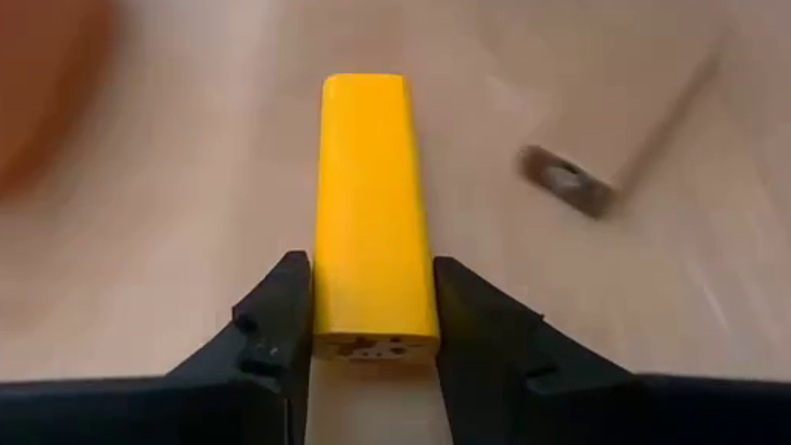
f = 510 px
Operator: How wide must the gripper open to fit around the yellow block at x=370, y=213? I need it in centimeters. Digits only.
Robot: 2.2
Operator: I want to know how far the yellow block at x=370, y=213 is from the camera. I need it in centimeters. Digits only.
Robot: 10.2
